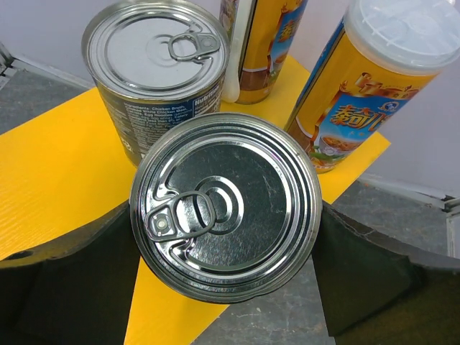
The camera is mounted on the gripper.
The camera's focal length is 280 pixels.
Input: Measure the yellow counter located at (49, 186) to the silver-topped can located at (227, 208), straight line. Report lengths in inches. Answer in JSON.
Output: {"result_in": 7.3}
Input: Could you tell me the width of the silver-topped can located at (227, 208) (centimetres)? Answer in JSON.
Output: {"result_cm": 8.3}
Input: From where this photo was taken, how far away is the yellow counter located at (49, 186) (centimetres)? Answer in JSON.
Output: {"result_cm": 23.3}
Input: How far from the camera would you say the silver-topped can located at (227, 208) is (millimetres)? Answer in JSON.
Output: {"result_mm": 124}
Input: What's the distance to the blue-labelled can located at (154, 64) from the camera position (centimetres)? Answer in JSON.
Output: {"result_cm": 16.3}
